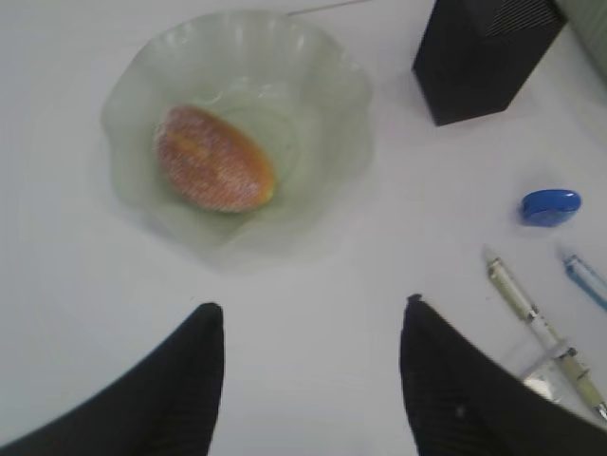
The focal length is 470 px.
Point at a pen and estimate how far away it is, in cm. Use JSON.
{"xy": [503, 279], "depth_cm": 36.6}
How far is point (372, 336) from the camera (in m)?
0.355
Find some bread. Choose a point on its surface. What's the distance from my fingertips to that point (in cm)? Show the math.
Where the fingertips would meet: at (312, 335), depth ≈ 12.0 cm
Bread: at (210, 161), depth ≈ 35.2 cm
Ahead = object depth - fingertip depth = 35.2 - 12.0 = 23.2 cm
Right of the fingertips ≈ -7.3 cm
Down from the fingertips ≈ -7.0 cm
Distance = √(ahead² + right² + down²) = √(23.2² + (-7.3)² + (-7.0)²) = 25.3 cm
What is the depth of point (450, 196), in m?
0.402
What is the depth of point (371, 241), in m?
0.385
